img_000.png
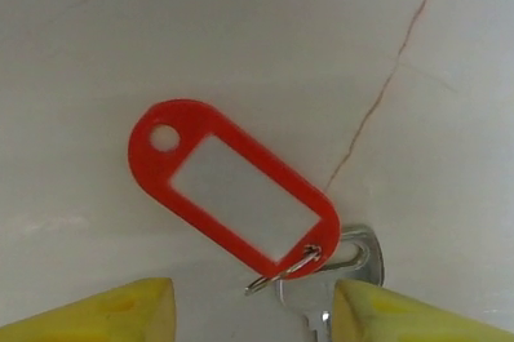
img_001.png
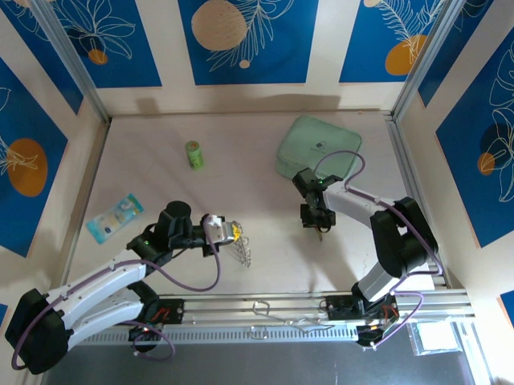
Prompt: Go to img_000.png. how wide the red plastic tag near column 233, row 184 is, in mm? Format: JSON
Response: {"answer_mm": 22}

